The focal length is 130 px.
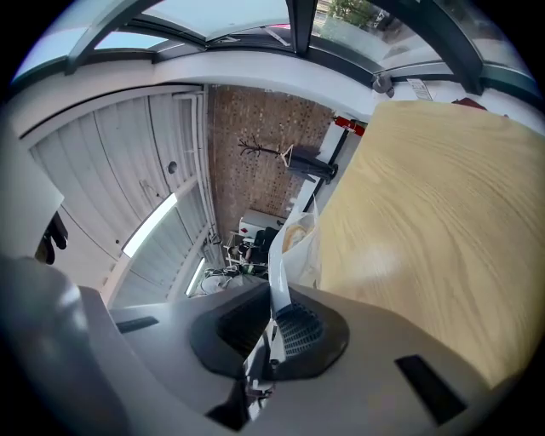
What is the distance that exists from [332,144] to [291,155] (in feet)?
2.580

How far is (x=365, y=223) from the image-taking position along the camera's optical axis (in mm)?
252

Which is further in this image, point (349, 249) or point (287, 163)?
point (287, 163)

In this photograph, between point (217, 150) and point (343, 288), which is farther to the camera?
point (217, 150)

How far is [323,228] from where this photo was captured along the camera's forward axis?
47.7 centimetres

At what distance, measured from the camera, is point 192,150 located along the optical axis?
203.9 centimetres

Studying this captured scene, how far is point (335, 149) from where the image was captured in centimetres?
205.6

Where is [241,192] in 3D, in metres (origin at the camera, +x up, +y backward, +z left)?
(0.716, -3.158, 0.819)

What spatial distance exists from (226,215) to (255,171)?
1.856 meters

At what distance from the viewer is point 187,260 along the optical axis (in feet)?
10.800

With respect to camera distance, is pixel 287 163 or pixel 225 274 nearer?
pixel 225 274

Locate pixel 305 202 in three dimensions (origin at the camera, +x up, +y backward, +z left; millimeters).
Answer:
(443, -3079, -770)

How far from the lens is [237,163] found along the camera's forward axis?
2626mm

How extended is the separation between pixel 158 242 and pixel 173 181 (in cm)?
126.5

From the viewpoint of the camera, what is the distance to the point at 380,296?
6.30 inches

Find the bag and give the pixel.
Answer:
(294, 243)

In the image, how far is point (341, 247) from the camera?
0.326 m

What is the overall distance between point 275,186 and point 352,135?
72.60 inches
